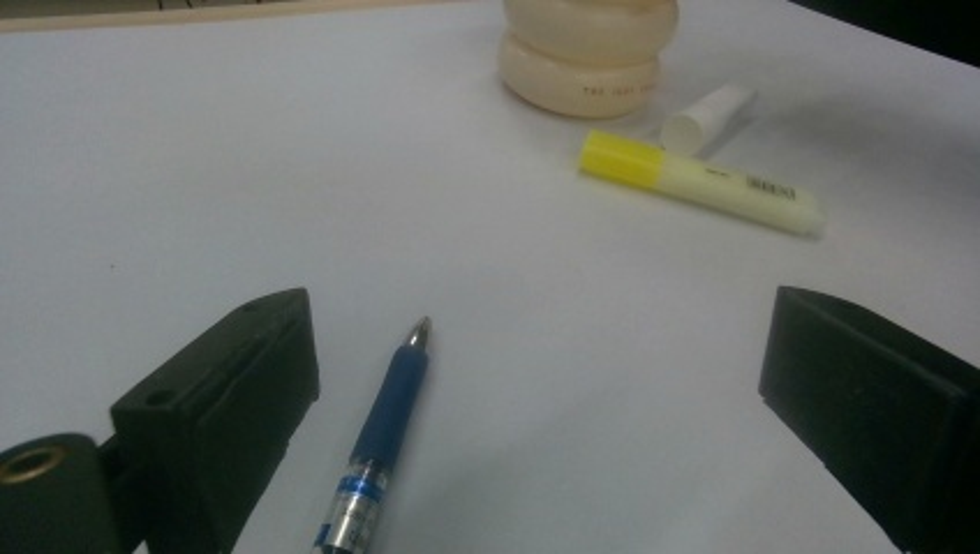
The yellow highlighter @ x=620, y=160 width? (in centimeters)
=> roughly 2.0 cm
